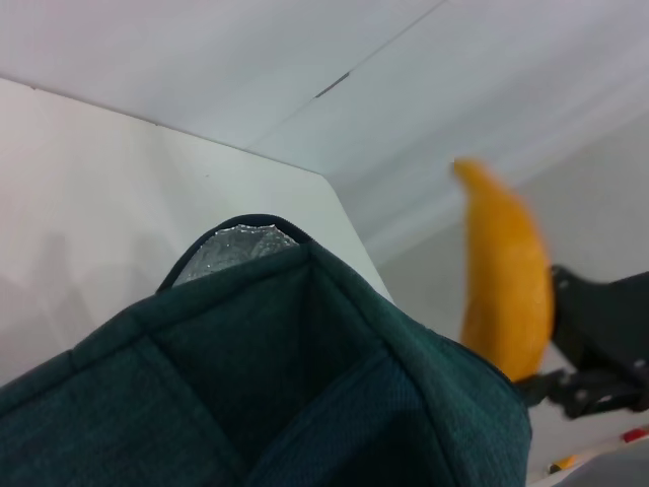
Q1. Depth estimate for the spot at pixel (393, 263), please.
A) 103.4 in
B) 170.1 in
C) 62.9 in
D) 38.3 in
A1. C

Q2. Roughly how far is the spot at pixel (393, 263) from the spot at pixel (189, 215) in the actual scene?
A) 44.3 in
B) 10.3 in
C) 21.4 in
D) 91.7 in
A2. A

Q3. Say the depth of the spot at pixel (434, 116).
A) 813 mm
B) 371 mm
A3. A

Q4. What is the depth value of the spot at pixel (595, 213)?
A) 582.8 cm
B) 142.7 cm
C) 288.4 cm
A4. B

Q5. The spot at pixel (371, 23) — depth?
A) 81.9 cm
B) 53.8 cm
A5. B

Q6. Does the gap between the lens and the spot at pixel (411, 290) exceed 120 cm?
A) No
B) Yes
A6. B

